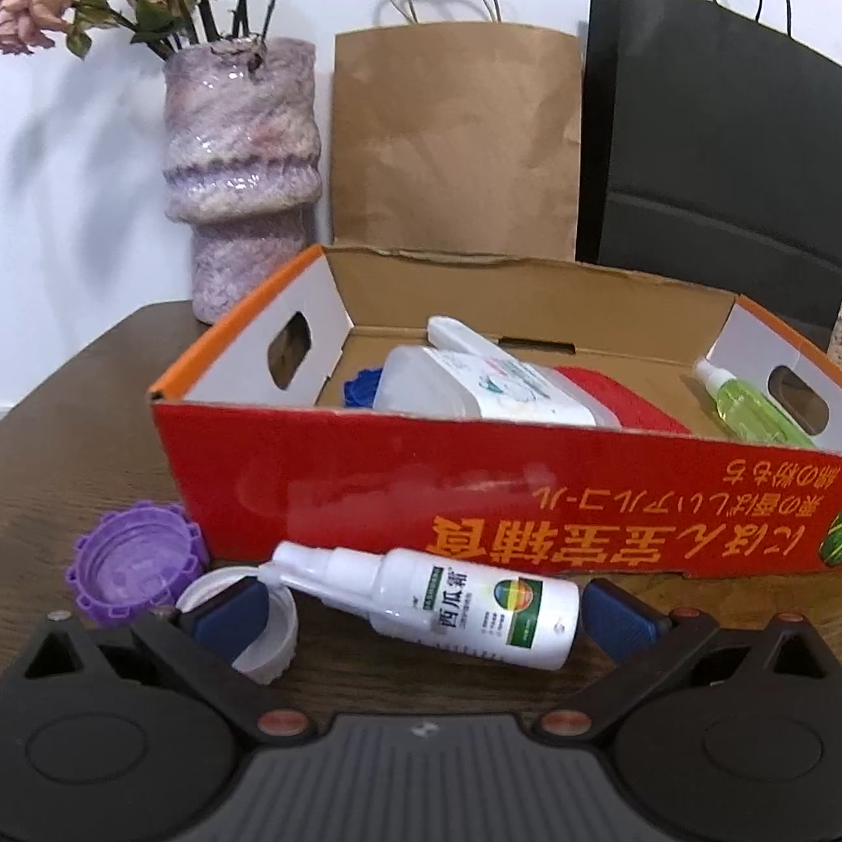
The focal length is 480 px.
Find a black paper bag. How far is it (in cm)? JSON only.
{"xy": [722, 135], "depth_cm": 25.0}
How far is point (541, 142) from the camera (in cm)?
30.6
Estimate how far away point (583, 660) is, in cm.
14.7
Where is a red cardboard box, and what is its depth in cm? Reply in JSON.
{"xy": [269, 463], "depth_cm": 14.0}
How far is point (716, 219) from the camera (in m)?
0.290
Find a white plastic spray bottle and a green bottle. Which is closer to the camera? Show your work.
White plastic spray bottle: at (420, 598), depth ≈ 13.5 cm
Green bottle: at (747, 413), depth ≈ 24.8 cm
Compare the depths: 13.5 < 24.8
Closer to the camera: white plastic spray bottle
